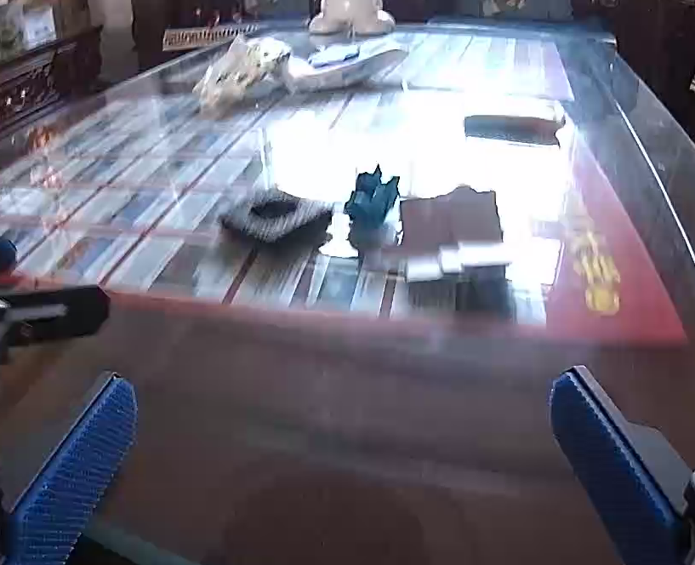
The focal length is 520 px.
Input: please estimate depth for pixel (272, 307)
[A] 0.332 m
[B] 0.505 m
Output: A
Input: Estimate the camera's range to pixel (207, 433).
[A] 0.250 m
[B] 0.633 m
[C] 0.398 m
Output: A
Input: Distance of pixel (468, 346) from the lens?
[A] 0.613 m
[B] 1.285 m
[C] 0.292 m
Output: C
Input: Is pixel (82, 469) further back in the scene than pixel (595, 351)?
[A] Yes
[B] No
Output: B
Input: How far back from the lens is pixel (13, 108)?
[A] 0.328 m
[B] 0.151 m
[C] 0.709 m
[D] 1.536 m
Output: D
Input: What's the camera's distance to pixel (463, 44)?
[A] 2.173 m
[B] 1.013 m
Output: B
